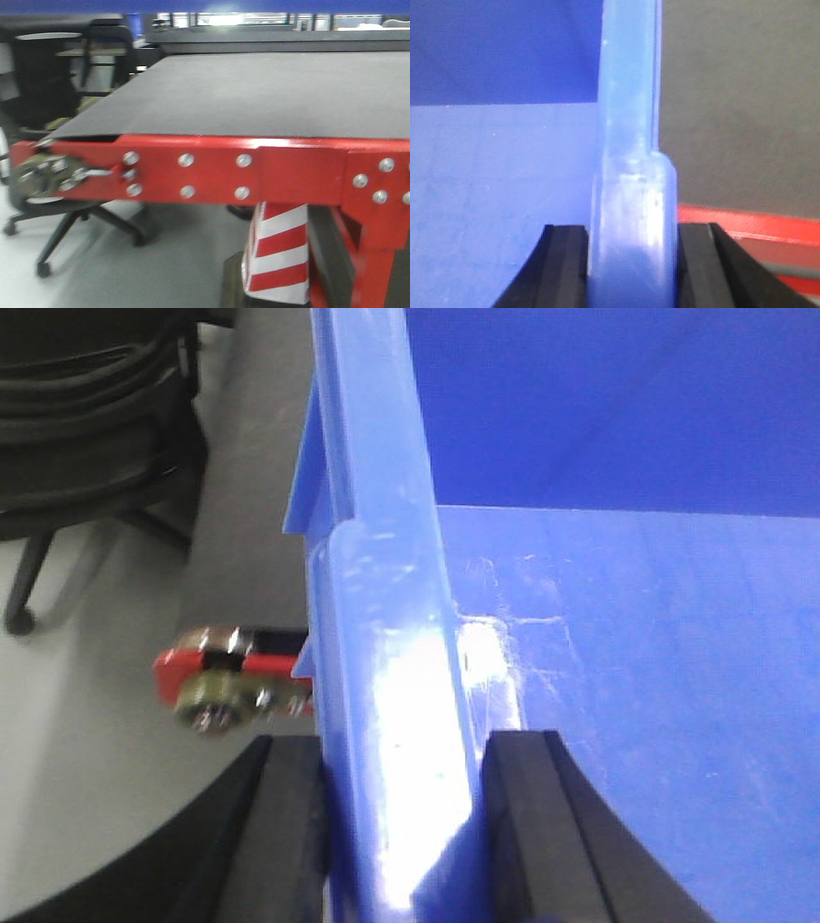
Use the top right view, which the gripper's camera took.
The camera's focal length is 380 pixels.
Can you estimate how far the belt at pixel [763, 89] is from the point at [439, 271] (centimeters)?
roughly 48.8cm

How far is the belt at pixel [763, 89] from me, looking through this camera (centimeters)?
Depth: 56.3cm.

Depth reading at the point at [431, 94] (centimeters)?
I'd estimate 30.7cm.

